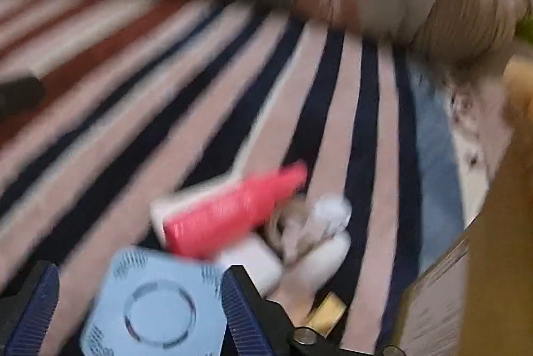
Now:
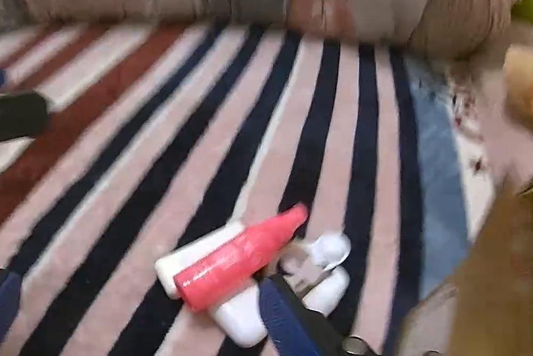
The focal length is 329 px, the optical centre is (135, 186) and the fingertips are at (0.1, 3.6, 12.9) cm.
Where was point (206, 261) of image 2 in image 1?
[203, 209]
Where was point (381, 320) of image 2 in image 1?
[380, 291]
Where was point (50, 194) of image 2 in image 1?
[41, 136]
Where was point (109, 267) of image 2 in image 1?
[98, 210]
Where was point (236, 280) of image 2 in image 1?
[233, 229]
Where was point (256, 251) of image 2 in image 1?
[256, 206]
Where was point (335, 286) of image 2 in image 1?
[337, 248]
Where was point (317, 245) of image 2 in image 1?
[319, 205]
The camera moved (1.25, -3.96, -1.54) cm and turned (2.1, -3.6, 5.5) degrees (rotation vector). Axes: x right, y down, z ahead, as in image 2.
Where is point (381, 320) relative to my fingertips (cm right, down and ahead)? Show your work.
Same point in image 1: (380, 291)
Lens distortion: large, but it has little effect on this depth
Without the rotation = (380, 291) rotated by (-2.1, 3.6, -5.5) degrees = (427, 284)
Disparity in x = 427 - 381 = 46 px
Pixels from centre = 427 - 135 = 292 px
Depth = (focal length * move right - pixels from centre * move ahead) / disparity = (329 * 1.25 - 292 * (-1.54)) / 46 = (411.25 - (-449.68)) / 46 = 860.93 / 46 = 18.7 cm
Right of the camera: about 19.2 cm
Down from the camera: about 10.5 cm
Offset = (right, down, depth) - fingertips = (19.2, 10.5, 18.7) - (0.1, 3.6, 12.9) = (19.1, 6.9, 5.8) cm
Between the fingers? no
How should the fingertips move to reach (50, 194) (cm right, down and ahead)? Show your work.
Same point in image 1: (41, 136)
Lens distortion: small
Without the rotation = (41, 136) rotated by (-2.1, 3.6, -5.5) degrees = (60, 157)
Disparity in y = 157 - 194 = -37 px
Pixels from centre = 157 - 186 = -29 px
Depth = (focal length * move down - pixels from centre * move ahead) / disparity = (329 * (-3.96) - (-29) * (-1.54)) / (-37) = (-1302.84 - 44.66) / (-37) = -1347.5 / (-37) = 36.4 cm
Right of the camera: about -9.7 cm
Down from the camera: about 0.9 cm
Offset = (right, down, depth) - fingertips = (-9.7, 0.9, 36.4) - (0.1, 3.6, 12.9) = (-9.8, -2.7, 23.5) cm
Between the fingers? no
